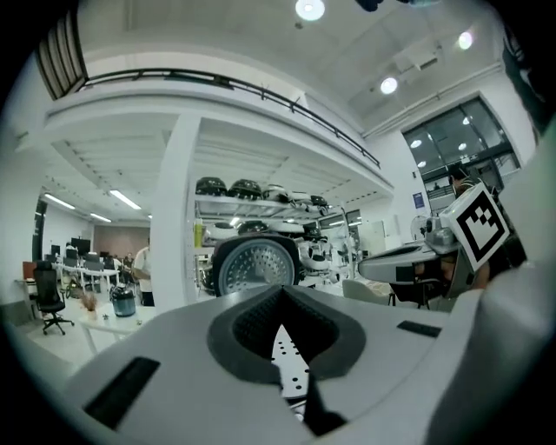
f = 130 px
> what is distance of pixel (202, 160) to the camera
A. 3.9 metres B. 1.9 metres C. 2.7 metres
B
> closer one? pixel (263, 194) / pixel (376, 276)
A. pixel (376, 276) B. pixel (263, 194)
A
> Pixel (200, 209) and pixel (345, 225): which one is nearer to the camera?
A. pixel (345, 225) B. pixel (200, 209)
B
